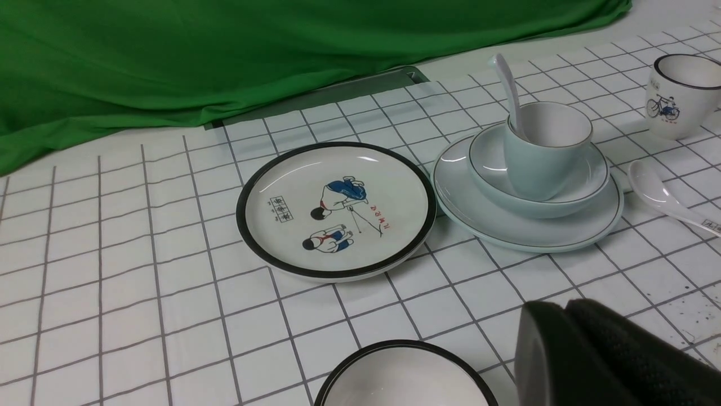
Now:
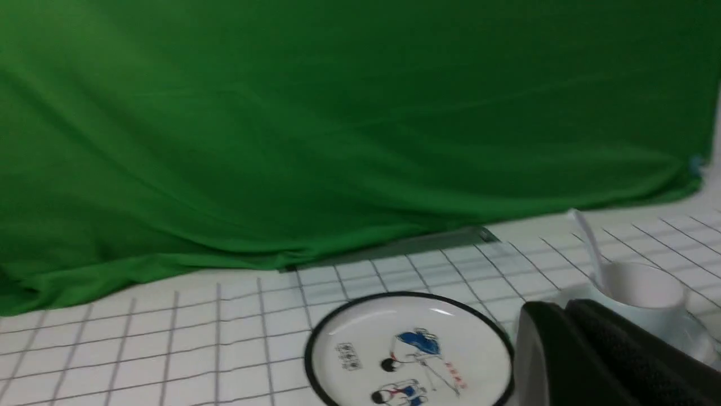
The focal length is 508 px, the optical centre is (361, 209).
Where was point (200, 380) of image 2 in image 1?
[136, 244]
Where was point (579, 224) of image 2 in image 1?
[499, 67]
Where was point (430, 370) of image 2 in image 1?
[357, 215]
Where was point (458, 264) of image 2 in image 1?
[386, 108]
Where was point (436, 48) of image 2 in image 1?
out of view
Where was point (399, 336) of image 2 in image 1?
[328, 185]
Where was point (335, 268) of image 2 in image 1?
[264, 121]
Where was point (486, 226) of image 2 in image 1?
[417, 65]
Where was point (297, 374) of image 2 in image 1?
[232, 229]
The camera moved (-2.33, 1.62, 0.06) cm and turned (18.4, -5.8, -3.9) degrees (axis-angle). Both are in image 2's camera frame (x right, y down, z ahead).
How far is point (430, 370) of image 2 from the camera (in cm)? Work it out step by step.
Match in image 1: (357, 215)
Lens distortion: small
With the camera's turn undone = (357, 215) rotated by (-18.4, 5.8, 3.9) degrees = (404, 387)
Disparity in x = 404 - 430 = -26 px
Pixels from centre = 404 - 361 = 43 px
Depth = (focal length × move right - pixels from centre × move ahead) / disparity = (508 × (-2.33) - 43 × 0.06) / (-26) = (-1183.64 - 2.58) / (-26) = -1186.22 / (-26) = 45.6 cm
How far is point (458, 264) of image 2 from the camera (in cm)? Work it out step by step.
Match in image 1: (386, 108)
Lens distortion: small
With the camera's turn undone = (386, 108) rotated by (-18.4, 5.8, 3.9) degrees = (439, 276)
Disparity in x = 439 - 458 = -19 px
Pixels from centre = 439 - 361 = 78 px
Depth = (focal length × move right - pixels from centre × move ahead) / disparity = (508 × (-2.33) - 78 × 0.06) / (-19) = (-1183.64 - 4.68) / (-19) = -1188.32 / (-19) = 62.5 cm
